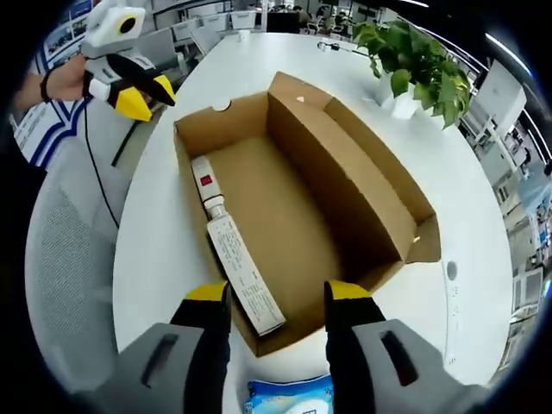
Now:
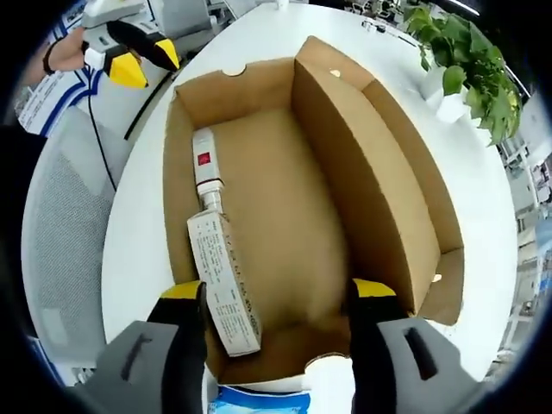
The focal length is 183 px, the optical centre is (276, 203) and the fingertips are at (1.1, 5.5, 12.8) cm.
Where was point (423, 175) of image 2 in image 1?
[387, 168]
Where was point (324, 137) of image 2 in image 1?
[300, 152]
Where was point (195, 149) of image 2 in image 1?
[196, 174]
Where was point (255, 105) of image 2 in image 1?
[239, 134]
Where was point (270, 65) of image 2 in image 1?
[249, 99]
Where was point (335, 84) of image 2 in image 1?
[302, 108]
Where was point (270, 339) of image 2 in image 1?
[292, 311]
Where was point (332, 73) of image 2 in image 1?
[298, 100]
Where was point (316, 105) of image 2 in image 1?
[290, 128]
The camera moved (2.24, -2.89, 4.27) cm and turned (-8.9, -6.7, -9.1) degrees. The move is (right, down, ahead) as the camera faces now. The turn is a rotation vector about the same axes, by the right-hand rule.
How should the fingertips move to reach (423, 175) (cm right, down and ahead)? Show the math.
In image 1: (387, 168)
Lens distortion: too large to triangulate
Estimated depth ≈ 18.8 cm
Right of the camera ≈ 20.2 cm
Down from the camera ≈ -3.9 cm
From the fingertips = (right, down, depth) - fingertips = (20.2, -3.9, 18.8) - (1.1, 5.5, 12.8) = (19.1, -9.4, 6.0) cm
Between the fingers? no
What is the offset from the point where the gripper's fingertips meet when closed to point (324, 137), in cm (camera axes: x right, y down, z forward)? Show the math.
In image 1: (300, 152)
Lens distortion: too large to triangulate
Estimated depth ≈ 17.9 cm
Right of the camera ≈ 5.1 cm
Down from the camera ≈ -7.0 cm
From the fingertips = (right, down, depth) - fingertips = (5.1, -7.0, 17.9) - (1.1, 5.5, 12.8) = (4.0, -12.5, 5.1) cm
Between the fingers? no
